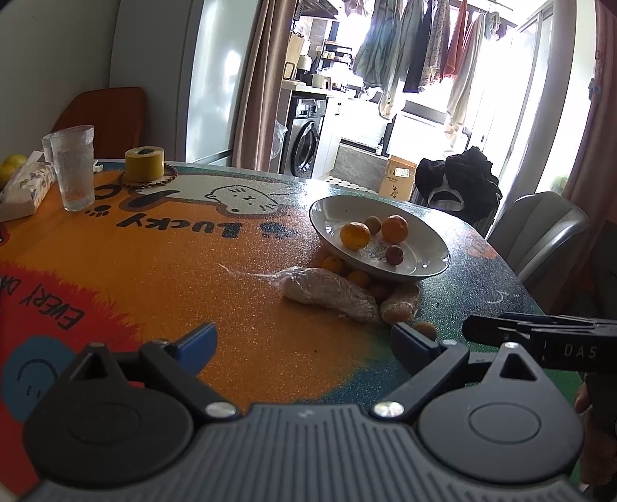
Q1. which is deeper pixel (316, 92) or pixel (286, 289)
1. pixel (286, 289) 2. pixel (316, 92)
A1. 2. pixel (316, 92)

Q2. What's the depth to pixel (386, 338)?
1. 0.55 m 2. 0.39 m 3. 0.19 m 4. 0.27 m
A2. 4. 0.27 m

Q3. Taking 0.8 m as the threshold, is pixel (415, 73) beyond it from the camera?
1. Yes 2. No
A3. 1. Yes

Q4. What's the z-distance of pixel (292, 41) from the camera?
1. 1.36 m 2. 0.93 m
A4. 1. 1.36 m

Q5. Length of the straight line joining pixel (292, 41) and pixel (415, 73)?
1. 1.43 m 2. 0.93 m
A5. 2. 0.93 m

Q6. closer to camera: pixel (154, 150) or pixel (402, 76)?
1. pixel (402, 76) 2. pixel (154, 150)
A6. 2. pixel (154, 150)

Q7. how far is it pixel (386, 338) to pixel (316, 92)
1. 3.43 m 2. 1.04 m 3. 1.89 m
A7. 3. 1.89 m

